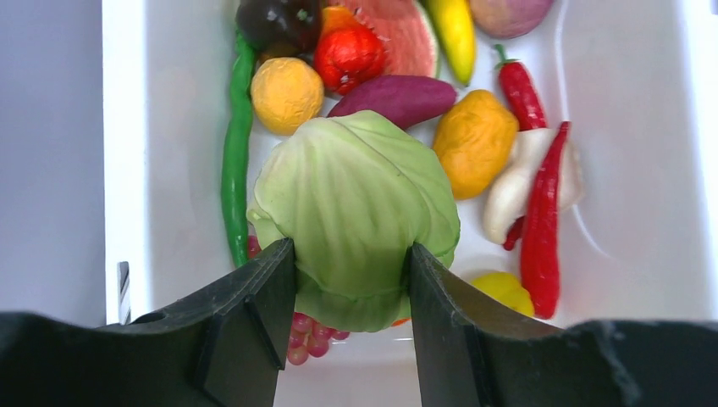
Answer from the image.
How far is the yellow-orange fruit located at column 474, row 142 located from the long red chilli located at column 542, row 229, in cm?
8.1 cm.
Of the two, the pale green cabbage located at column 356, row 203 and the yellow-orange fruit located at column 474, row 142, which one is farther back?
The yellow-orange fruit.
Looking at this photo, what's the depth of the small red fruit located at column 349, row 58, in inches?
11.2 in.
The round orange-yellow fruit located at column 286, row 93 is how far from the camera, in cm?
27.8 cm.
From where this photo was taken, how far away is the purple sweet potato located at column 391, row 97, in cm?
28.1 cm.
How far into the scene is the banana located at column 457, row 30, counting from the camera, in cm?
30.4 cm.
